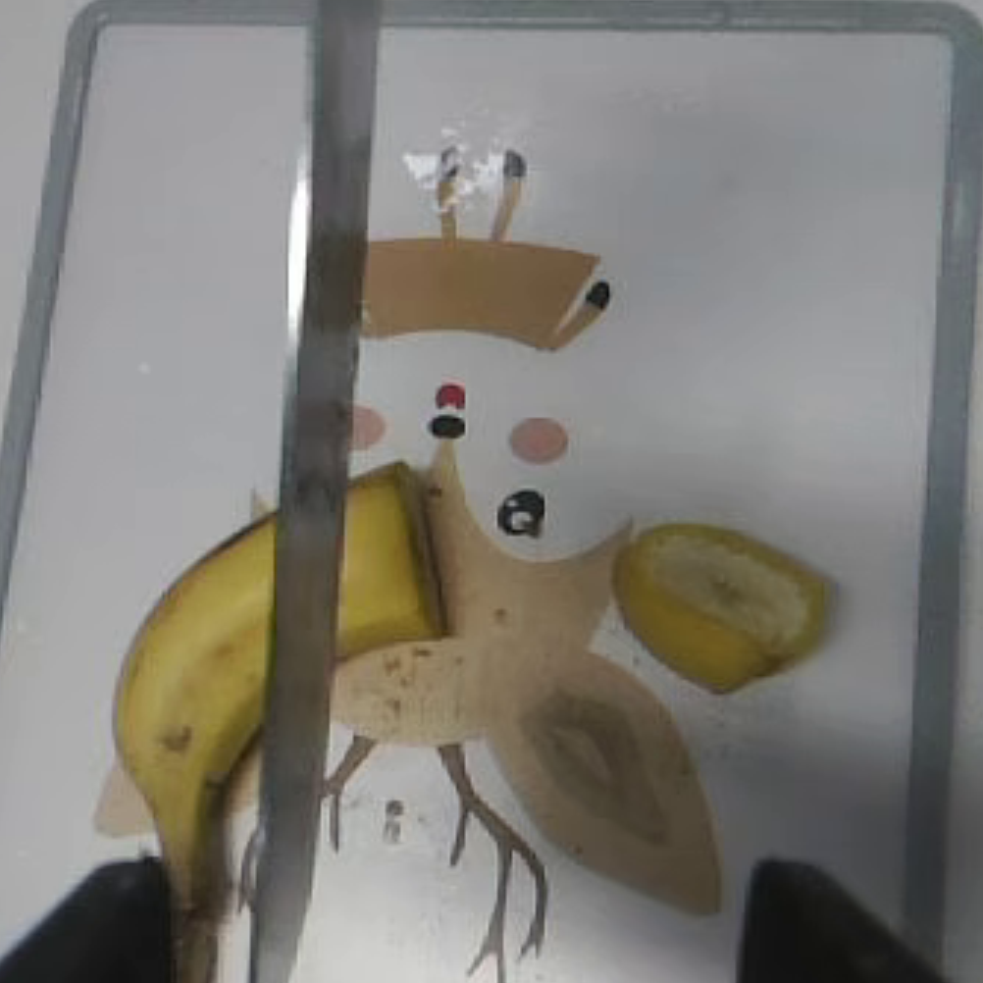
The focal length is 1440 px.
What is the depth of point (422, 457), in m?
0.332
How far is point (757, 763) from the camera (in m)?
0.309
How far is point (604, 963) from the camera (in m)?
0.307
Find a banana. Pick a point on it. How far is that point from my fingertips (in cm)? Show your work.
Where the fingertips would meet: pixel (452, 975), depth ≈ 12.0 cm
Banana: pixel (728, 613), depth ≈ 29.4 cm
Forward = object depth - fingertip depth = 29.4 - 12.0 = 17.4 cm
Right of the fingertips ≈ 5.9 cm
Down from the fingertips ≈ -2.7 cm
Straight-line distance = sqrt(forward^2 + right^2 + down^2) = sqrt(17.4^2 + 5.9^2 + (-2.7)^2) = 18.6 cm
